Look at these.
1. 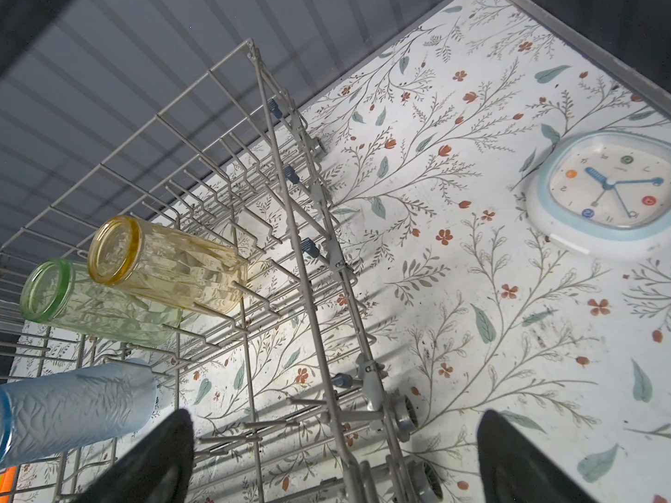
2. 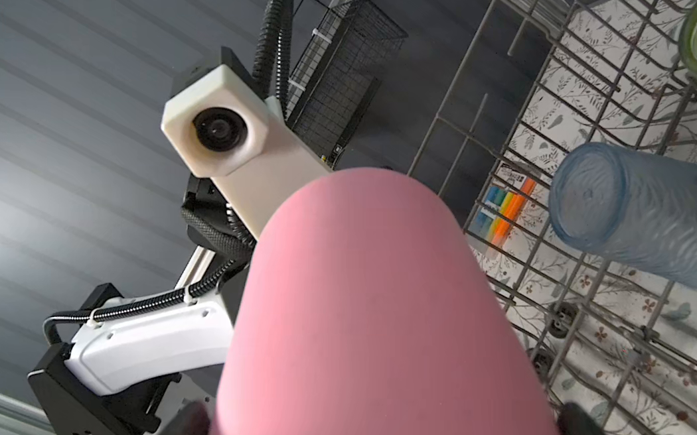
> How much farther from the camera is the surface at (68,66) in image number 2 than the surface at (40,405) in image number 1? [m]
0.426m
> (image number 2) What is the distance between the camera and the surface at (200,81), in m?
0.189m
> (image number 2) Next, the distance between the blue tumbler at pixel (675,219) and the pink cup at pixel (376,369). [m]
0.258m
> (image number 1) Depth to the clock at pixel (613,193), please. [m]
0.244m
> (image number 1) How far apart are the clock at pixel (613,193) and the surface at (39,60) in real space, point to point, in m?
0.675m
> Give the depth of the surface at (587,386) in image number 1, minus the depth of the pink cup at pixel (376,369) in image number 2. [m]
0.148m
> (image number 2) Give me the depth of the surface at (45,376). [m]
0.404m
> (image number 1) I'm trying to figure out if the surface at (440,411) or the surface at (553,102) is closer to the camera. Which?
The surface at (440,411)
